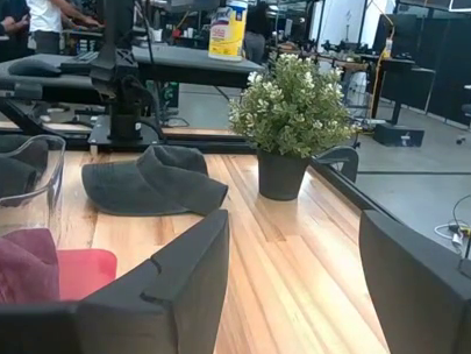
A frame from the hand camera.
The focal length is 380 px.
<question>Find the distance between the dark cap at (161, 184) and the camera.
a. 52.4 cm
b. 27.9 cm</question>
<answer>a.</answer>
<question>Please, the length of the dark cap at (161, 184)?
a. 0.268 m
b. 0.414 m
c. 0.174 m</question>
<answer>c.</answer>
